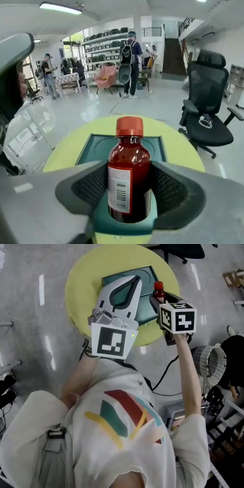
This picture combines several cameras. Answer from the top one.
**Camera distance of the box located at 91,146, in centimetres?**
28.8 centimetres

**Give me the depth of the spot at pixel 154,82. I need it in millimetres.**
3183 millimetres

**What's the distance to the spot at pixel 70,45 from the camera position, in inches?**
189.7 inches

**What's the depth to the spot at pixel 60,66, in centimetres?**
465.7 centimetres

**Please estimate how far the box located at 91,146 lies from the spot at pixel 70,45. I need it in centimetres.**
784.4 centimetres

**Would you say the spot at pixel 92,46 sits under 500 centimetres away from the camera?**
Yes

